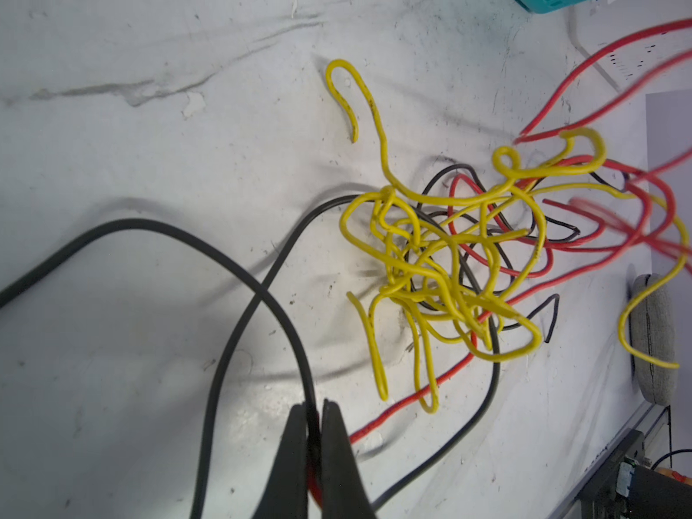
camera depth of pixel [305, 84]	12.9 centimetres
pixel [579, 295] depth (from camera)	33.0 centimetres
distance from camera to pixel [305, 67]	12.9 centimetres
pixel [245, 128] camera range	11.2 centimetres
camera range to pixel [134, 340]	8.8 centimetres
